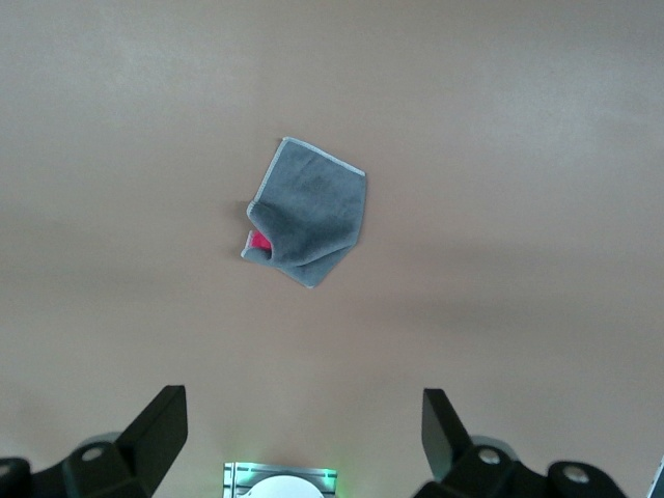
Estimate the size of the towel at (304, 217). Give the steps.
Actual span ≈ 17.0 cm
Edges: (279, 269), (335, 157)
Span in the image = sqrt((335 - 279)^2 + (269 - 157)^2) = 125 px
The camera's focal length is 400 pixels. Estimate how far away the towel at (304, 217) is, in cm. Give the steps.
Distance = focal length * actual span / span in the image = 400 * 17.0 / 125 = 54.4 cm
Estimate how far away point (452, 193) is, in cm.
56.9
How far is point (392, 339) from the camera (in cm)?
62.8
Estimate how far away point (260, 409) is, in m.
0.657
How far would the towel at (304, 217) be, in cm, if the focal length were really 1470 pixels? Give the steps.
Distance = focal length * actual span / span in the image = 1470 * 17.0 / 125 = 199.9 cm
